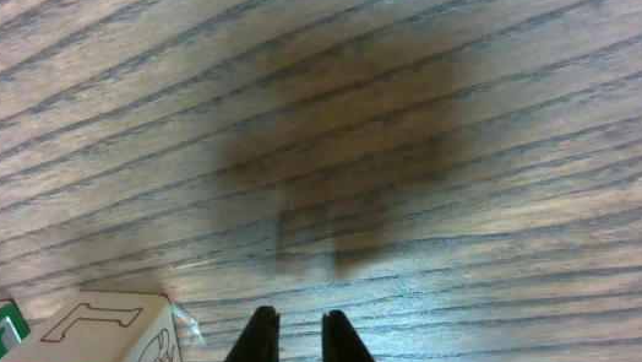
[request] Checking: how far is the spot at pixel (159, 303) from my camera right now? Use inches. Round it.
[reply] about 4 inches
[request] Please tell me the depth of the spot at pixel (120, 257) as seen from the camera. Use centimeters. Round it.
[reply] about 11 centimeters
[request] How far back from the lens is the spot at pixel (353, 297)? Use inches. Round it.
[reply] about 4 inches
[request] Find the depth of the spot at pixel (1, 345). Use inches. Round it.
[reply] about 5 inches
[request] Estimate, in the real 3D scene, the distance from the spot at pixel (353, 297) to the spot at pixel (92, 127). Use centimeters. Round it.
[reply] about 8 centimeters
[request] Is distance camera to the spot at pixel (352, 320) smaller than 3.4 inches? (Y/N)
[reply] N
